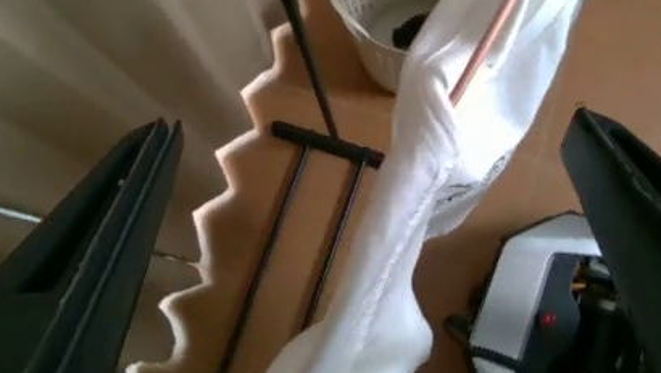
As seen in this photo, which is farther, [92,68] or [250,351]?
[250,351]

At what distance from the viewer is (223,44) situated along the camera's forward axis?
1.119m

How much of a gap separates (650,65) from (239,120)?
1.134m

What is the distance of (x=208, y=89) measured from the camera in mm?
1145

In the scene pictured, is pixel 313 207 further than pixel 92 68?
Yes

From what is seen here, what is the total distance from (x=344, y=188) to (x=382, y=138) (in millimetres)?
178

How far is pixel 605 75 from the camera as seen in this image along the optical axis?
143.3 centimetres

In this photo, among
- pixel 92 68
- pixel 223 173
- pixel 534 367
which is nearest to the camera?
pixel 92 68

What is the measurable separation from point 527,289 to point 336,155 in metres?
0.619

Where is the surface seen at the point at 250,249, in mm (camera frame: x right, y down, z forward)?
(-218, 169, 1446)

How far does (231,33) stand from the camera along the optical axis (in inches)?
44.72

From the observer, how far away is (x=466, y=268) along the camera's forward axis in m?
1.354

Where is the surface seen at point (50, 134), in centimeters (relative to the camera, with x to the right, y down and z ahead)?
(-41.0, -7.7, 76.4)

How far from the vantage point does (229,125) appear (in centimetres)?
131.2

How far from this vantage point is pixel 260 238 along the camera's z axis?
1450 mm

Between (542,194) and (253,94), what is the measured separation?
858 millimetres

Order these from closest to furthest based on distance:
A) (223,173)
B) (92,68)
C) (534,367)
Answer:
1. (92,68)
2. (534,367)
3. (223,173)

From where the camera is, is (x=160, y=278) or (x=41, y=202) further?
(x=160, y=278)

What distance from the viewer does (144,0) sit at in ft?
2.735

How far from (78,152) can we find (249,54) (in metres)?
0.534

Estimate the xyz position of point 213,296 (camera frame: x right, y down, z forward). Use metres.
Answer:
(-0.314, 0.292, 1.427)

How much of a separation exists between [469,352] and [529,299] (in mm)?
183

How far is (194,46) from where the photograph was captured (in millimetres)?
1021
